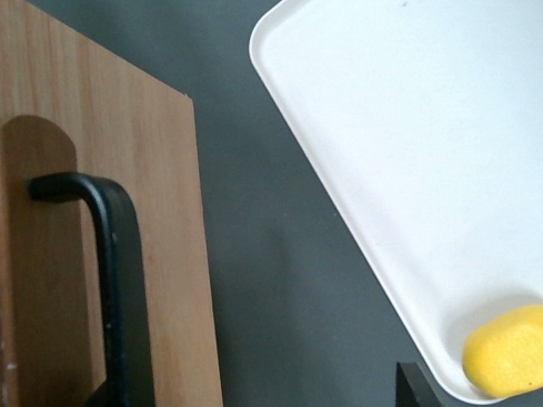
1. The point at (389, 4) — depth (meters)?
0.369 meters.
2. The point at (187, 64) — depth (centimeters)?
44.7 centimeters.
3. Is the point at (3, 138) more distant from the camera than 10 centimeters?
Yep.
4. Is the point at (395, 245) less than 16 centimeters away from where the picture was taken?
Nope.
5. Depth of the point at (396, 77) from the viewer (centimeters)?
36.3 centimeters.
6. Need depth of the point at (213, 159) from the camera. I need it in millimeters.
430 millimeters.
